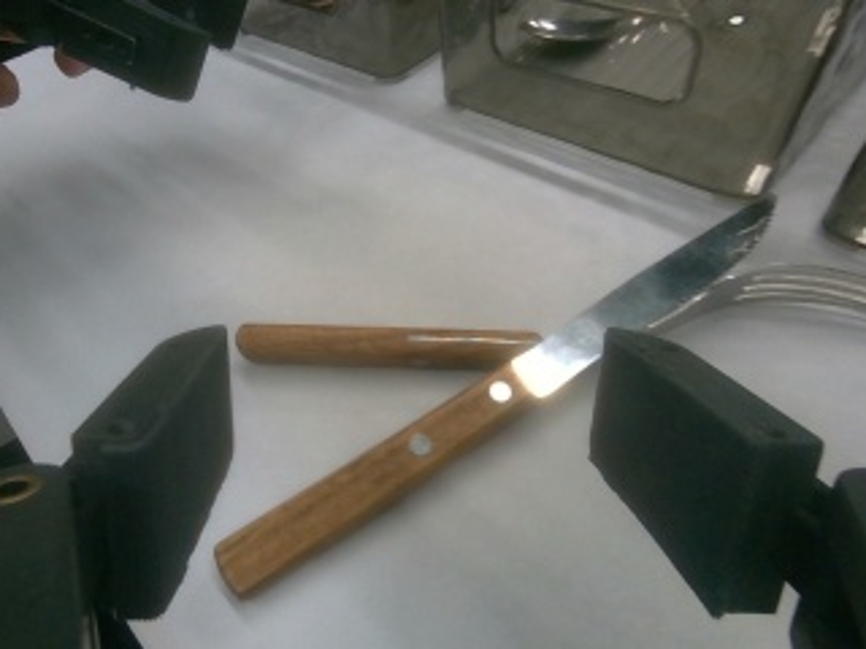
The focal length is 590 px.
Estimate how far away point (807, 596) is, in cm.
6.6
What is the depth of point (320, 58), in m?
0.348
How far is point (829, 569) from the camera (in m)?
0.063
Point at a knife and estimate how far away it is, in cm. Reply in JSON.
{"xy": [269, 547], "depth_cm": 15.0}
